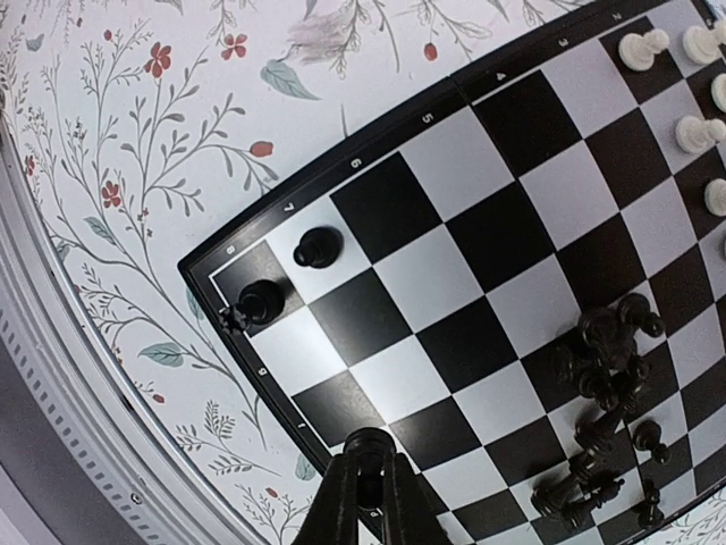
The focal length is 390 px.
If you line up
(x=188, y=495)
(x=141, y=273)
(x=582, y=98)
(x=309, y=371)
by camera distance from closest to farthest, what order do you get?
1. (x=582, y=98)
2. (x=309, y=371)
3. (x=141, y=273)
4. (x=188, y=495)

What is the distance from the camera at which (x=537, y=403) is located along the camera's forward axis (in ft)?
0.485

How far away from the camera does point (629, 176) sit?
0.124 metres

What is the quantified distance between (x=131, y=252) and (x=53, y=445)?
0.719 ft

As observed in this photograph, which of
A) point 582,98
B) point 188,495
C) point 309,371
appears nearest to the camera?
point 582,98

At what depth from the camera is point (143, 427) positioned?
208 millimetres

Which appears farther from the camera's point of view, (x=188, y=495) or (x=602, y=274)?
(x=188, y=495)

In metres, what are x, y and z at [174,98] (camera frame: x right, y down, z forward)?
(-0.095, -0.085, 0.164)

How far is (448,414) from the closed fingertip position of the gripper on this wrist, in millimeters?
71

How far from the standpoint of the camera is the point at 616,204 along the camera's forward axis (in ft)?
0.419

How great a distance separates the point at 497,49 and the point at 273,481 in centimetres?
24.3

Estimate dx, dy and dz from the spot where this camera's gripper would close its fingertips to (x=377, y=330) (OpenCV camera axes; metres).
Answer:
(0.003, -0.028, 0.059)

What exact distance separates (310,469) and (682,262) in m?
0.210

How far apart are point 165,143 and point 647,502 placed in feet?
1.037

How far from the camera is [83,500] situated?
24.4cm

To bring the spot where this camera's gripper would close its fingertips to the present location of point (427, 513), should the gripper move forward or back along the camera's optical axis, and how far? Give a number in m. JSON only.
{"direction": "back", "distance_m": 0.029}

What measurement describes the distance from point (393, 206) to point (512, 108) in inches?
2.31

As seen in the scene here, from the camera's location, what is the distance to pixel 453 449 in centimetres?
15.8

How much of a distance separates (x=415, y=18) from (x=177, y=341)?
0.642ft

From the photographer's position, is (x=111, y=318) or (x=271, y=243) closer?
(x=271, y=243)

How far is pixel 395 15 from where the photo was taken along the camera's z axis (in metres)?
0.142

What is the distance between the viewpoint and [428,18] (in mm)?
140

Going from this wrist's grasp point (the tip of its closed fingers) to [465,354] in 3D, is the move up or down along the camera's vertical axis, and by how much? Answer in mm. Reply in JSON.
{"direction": "up", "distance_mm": 19}

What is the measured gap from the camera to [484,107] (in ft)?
0.426

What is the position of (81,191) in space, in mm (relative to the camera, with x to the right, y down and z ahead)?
(-167, -46, 183)

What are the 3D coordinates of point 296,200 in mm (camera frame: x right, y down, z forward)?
(-27, -27, 147)

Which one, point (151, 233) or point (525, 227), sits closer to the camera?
point (525, 227)
